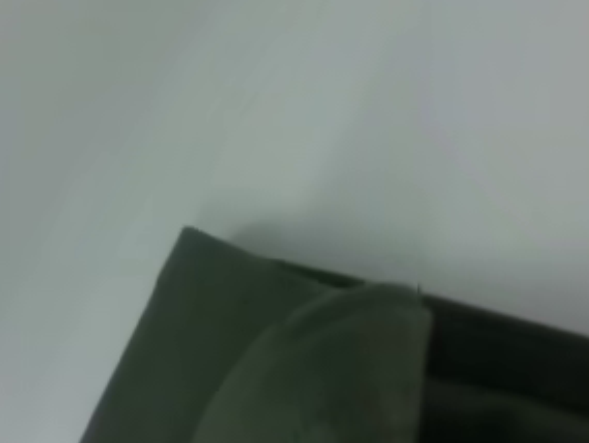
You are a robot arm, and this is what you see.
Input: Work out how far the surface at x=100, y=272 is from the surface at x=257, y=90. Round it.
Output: about 0.08 meters
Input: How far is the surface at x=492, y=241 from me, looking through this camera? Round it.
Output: about 0.32 meters
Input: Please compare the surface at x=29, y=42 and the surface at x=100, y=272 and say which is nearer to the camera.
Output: the surface at x=100, y=272
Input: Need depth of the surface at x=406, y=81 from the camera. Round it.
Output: about 0.36 meters
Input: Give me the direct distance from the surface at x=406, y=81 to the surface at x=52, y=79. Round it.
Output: about 0.15 meters
